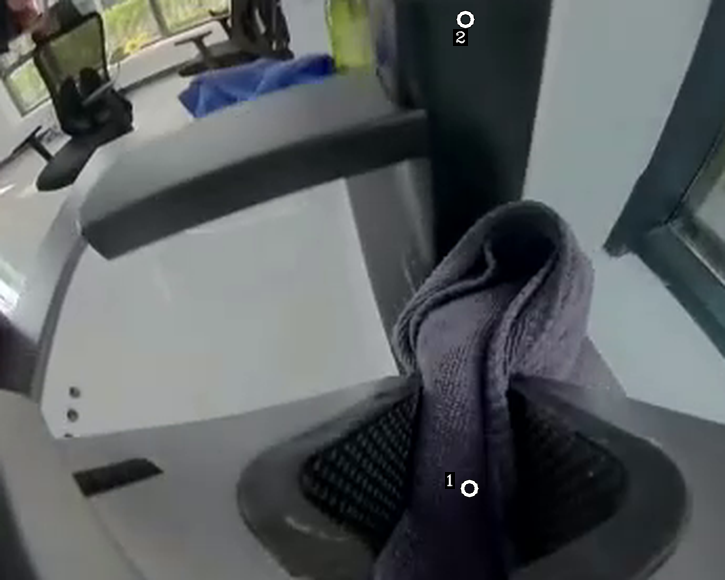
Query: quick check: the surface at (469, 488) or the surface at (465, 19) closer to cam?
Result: surface at (465, 19)
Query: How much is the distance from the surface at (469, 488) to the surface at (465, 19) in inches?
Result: 5.1
